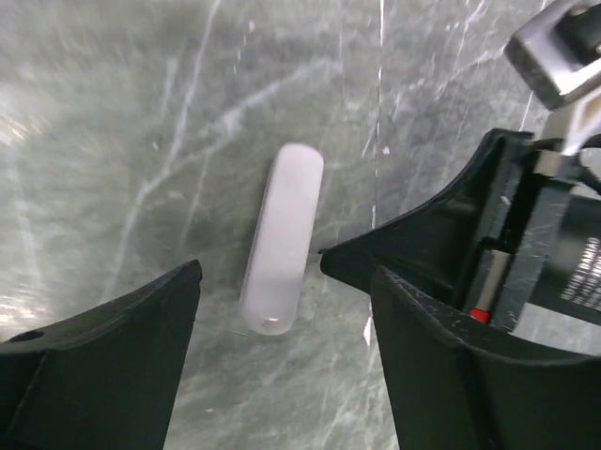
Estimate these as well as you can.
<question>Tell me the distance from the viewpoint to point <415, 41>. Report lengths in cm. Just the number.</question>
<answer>28.4</answer>
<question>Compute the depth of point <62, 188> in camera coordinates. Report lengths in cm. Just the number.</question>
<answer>18.6</answer>
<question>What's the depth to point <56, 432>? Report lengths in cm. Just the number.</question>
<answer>6.6</answer>
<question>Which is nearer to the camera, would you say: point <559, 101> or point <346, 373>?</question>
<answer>point <559, 101></answer>
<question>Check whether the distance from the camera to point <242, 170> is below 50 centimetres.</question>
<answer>Yes.</answer>
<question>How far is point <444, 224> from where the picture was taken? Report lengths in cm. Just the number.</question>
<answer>18.4</answer>
